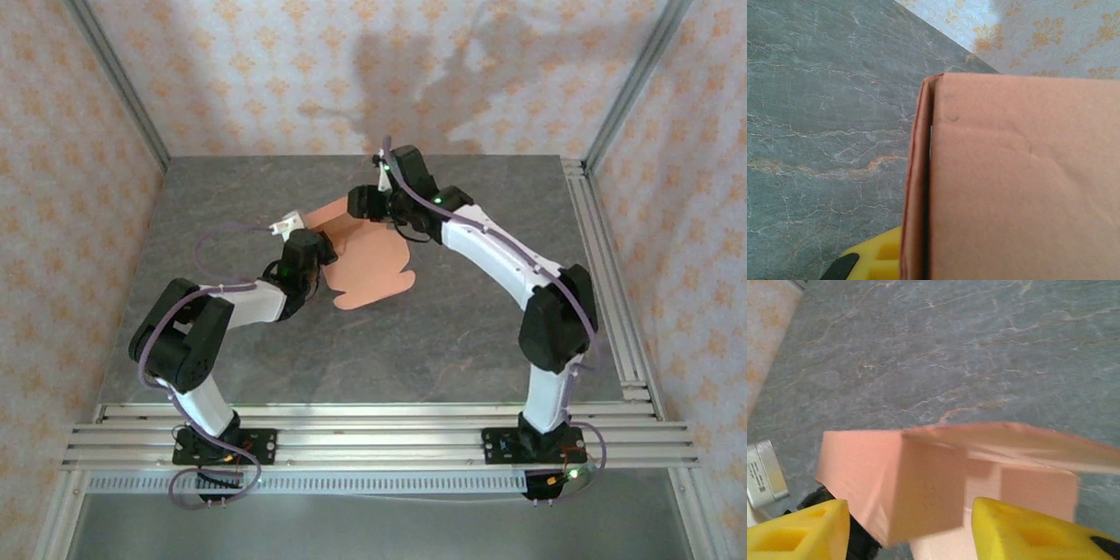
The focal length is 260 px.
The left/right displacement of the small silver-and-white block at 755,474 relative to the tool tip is 9.9 cm left.
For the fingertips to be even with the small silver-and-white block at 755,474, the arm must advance 6.4 cm.
